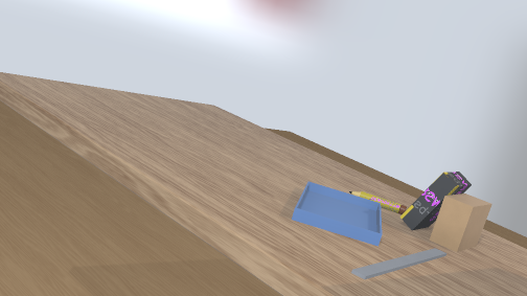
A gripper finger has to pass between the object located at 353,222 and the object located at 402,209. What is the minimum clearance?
1.4 inches
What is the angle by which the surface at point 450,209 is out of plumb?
0 deg
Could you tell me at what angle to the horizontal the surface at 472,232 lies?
90 deg
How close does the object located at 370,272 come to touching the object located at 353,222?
1.4 inches
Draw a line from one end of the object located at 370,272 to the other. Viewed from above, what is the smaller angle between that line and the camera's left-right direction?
51 deg
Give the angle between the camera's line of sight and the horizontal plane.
10 deg
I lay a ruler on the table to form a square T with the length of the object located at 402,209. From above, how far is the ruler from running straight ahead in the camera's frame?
18 deg
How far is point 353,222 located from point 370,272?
7.4 inches
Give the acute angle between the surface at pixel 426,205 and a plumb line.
1 deg
